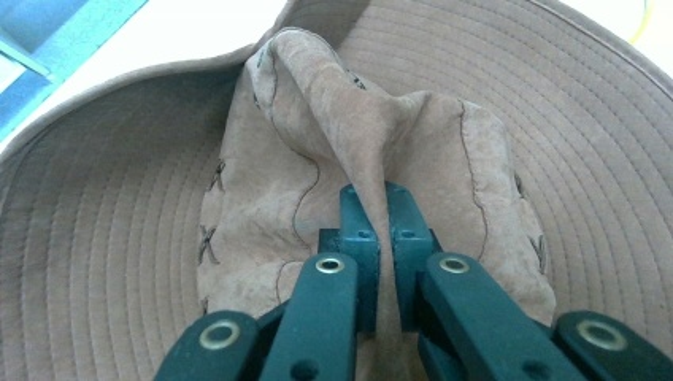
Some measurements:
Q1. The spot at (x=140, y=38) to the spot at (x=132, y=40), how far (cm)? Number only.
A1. 0.9

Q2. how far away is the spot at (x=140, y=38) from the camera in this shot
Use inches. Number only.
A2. 14.1

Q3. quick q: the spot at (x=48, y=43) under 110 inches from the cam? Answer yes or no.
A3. Yes

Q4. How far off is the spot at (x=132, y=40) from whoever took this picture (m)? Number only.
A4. 0.359

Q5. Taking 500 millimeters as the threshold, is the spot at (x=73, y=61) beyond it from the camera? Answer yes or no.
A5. Yes

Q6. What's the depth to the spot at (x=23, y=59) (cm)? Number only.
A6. 108.8

